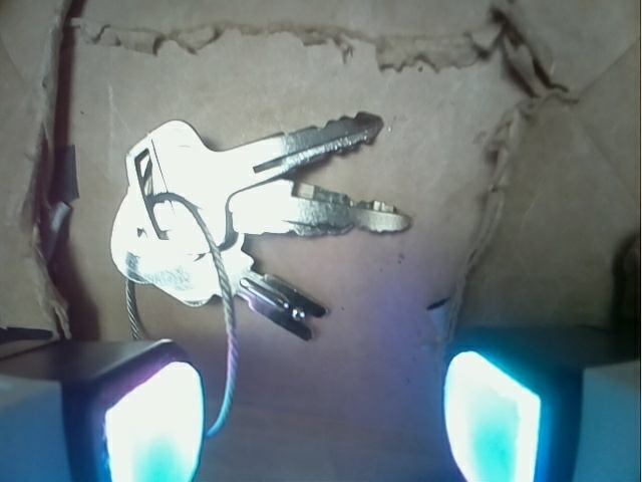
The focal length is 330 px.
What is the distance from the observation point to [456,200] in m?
0.071

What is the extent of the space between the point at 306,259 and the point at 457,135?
0.140 feet

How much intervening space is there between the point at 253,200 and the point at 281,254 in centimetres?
1.4

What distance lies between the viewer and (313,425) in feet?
0.264

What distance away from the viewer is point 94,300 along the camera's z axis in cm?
8.7

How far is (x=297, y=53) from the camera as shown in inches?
2.90

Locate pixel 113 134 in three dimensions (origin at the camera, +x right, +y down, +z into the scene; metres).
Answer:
(-0.048, -0.028, 0.081)

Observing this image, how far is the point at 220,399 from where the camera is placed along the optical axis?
0.085 metres

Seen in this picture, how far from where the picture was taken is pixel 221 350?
8.3cm

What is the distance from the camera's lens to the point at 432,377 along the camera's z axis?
0.245 ft

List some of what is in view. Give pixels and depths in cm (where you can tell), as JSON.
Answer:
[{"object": "thin wire ring", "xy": [232, 336]}, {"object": "silver keys", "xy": [236, 216], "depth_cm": 7.4}]

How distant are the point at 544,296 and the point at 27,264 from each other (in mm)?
120

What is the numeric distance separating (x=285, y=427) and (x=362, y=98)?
0.081m

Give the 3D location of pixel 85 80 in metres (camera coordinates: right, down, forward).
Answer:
(-0.056, -0.042, 0.080)

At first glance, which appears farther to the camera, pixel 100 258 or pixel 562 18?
pixel 100 258

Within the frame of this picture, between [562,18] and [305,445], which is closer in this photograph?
[562,18]

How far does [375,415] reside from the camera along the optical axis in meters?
0.078
